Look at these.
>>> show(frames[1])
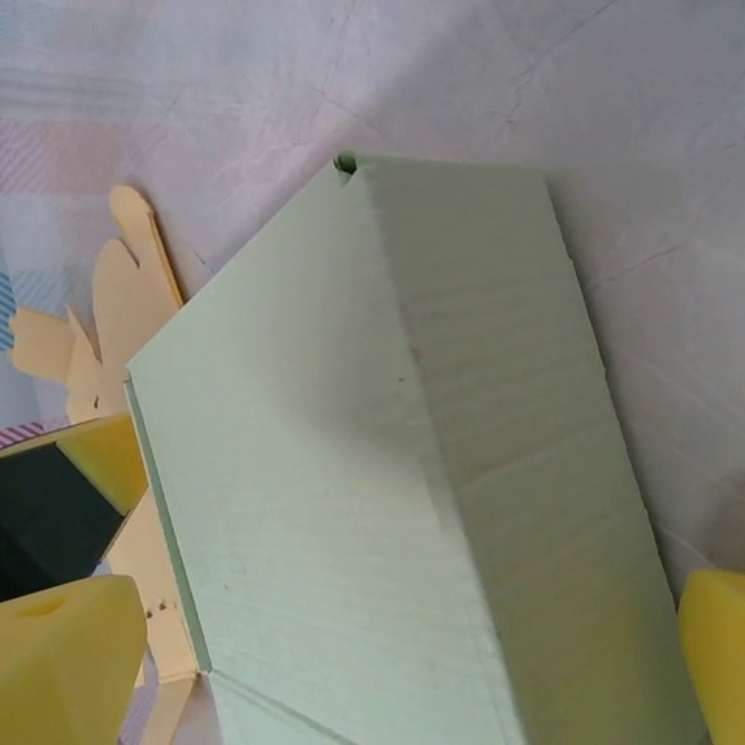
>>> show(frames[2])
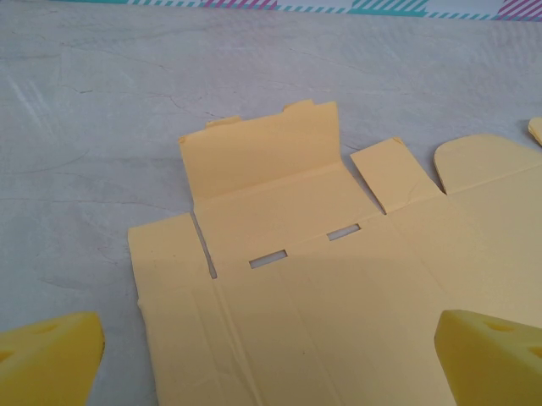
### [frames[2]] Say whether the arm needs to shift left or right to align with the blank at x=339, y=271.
right

